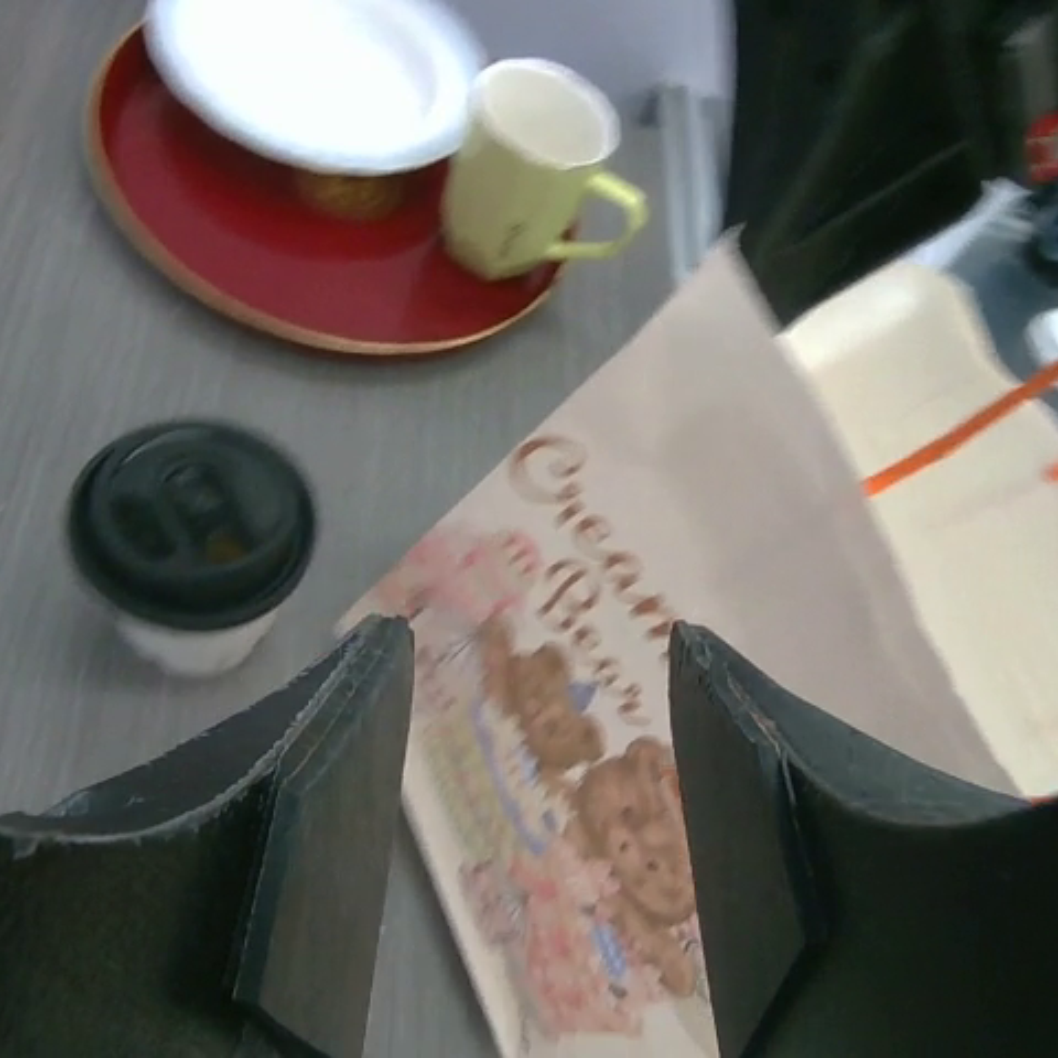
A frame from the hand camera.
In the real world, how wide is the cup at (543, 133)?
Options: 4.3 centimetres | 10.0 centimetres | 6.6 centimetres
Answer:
10.0 centimetres
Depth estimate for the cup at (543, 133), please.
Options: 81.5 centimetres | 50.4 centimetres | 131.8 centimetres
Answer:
50.4 centimetres
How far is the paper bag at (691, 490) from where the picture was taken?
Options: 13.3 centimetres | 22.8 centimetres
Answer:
22.8 centimetres
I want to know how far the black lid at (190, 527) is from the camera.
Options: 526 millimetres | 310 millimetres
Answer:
310 millimetres
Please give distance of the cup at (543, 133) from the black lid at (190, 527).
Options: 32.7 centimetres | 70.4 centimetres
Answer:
32.7 centimetres
